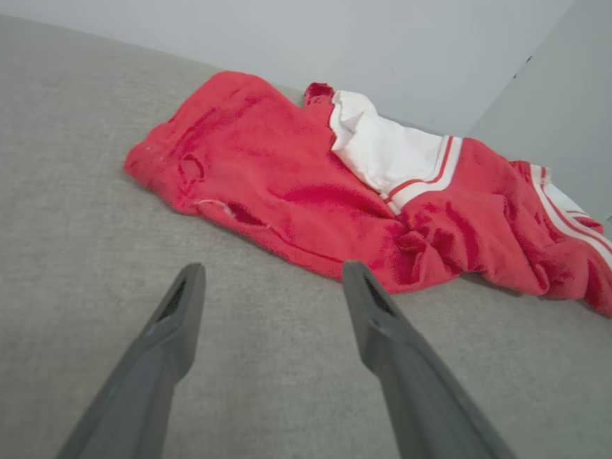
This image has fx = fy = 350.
If you stretched a string from the surface at (92, 254) straight to the surface at (37, 424), how long would it be in cm? Roughly 7.2 centimetres.
From where this photo was taken, how far away is the surface at (422, 270) in cm? Roughly 21.3 centimetres.
distance from camera to the surface at (0, 76) in cm? Roughly 21.3 centimetres.
Tell me the distance from the viewpoint to the surface at (92, 254). [cm] Roughly 15.6 centimetres.
Tell me whether the surface at (361, 401) is closer to the camera than the surface at (8, 43). (Y/N) Y.
10 centimetres: is the surface at (165, 192) farther than that from the camera? (Y/N) Y.
Any idea how far the surface at (361, 401) is from the surface at (8, 43) in cm? Roughly 35.7 centimetres.
